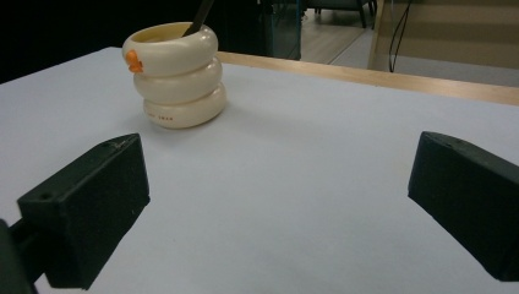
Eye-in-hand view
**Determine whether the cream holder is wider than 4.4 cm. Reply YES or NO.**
YES

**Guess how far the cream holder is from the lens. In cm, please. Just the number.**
27.5

